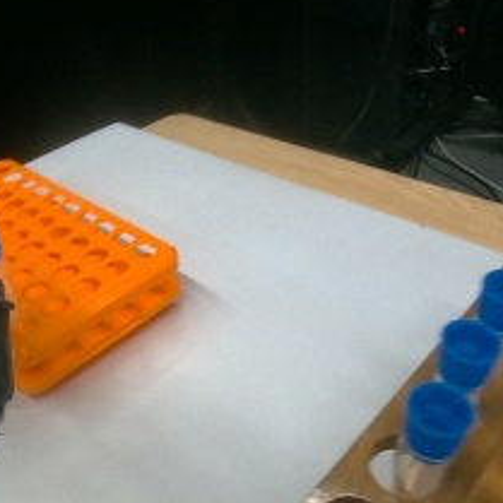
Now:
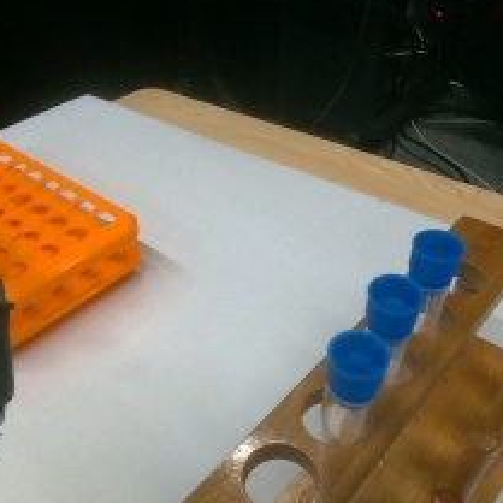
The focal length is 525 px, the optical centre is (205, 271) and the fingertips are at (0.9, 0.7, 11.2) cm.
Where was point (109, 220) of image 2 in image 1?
[149, 251]
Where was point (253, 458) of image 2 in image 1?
out of view
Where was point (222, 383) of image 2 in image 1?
[271, 421]
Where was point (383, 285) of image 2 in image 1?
[457, 330]
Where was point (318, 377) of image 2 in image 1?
[385, 424]
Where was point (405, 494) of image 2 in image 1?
out of view
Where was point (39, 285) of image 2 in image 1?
[82, 319]
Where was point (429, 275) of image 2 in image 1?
[501, 318]
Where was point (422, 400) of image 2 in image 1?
[495, 449]
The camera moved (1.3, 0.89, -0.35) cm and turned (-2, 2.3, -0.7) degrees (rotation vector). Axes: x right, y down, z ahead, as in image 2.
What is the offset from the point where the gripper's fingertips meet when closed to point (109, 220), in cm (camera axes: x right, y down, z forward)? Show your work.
Same point in image 1: (149, 251)
Lens distortion: small
Without the rotation = (149, 251) rotated by (2, -2.3, 0.7) degrees = (128, 232)
Shift in x = 128 - 109 = 19 px
Pixels from centre = 128 - 205 = -77 px
Depth = (focal length * move right - pixels from centre * move ahead) / shift = (525 * 1.3 - (-77) * (-0.35)) / 19 = (682.5 - 26.95) / 19 = 655.55 / 19 = 34.5 cm
Right of the camera = (x - centre x) * depth / focal length = (109 - 205) * 34.5 / 525 = -6.3 cm
Down from the camera = (y - centre y) * depth / focal length = (220 - 271) * 34.5 / 525 = -3.4 cm
Offset = (right, down, depth) - fingertips = (-6.3, -3.4, 34.5) - (0.9, 0.7, 11.2) = (-7.2, -4.1, 23.3) cm
Would closing now pinch that exact spot? no
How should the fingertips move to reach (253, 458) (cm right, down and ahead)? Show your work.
Same point in image 1: out of view, so can't triangulate
Estimated depth ~ 16.6 cm
Right of the camera = (x - centre x) * depth / focal length = (253 - 205) * 16.6 / 525 = 1.5 cm
Down from the camera = (y - centre y) * depth / focal length = (458 - 271) * 16.6 / 525 = 5.9 cm
Offset = (right, down, depth) - fingertips = (1.5, 5.9, 16.6) - (0.9, 0.7, 11.2) = (0.6, 5.2, 5.4) cm
Would closing now pinch that exact spot? no
